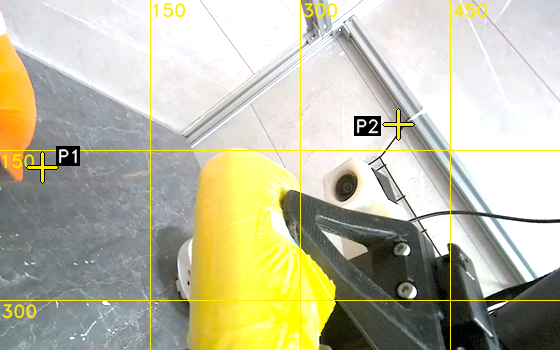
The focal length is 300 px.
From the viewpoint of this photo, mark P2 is sixty-nine centimetres away.
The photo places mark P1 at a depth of thirty-two centimetres.
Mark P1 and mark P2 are sixty-five centimetres apart.
